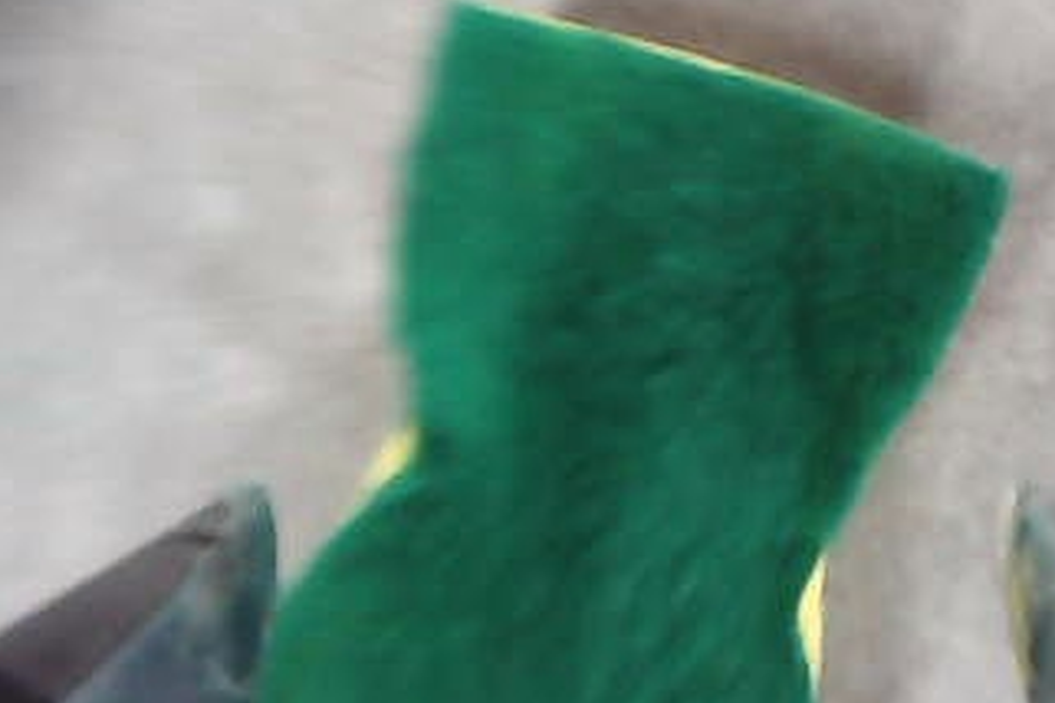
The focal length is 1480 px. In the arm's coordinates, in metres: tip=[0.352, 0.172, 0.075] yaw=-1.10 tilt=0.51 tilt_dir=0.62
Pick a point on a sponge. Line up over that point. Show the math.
Sponge: at (688, 277)
Going straight down, the gripper lands at: (664, 509)
Offset right in the image ≈ 0.002 m
Offset up in the image ≈ 0.026 m
Image right, in the arm's axes = (cos(yaw), sin(yaw)) = (cos(-1.10), sin(-1.10)) = (0.454, -0.891)
Image up, in the arm's axes = (-sin(yaw), cos(yaw)) = (0.891, 0.454)
Move = offset right × image right + offset up × image up = 0.002 × (0.454, -0.891) + 0.026 × (0.891, 0.454) = (0.024, 0.010) m
Goal = tip + move = (0.352, 0.172) + (0.024, 0.010) = (0.376, 0.182) m
Length of the move = √(0.024² + 0.010²) = 0.026 m
Already lined up (within 0.02 m)? 0.026 ≥ 0.02, so no
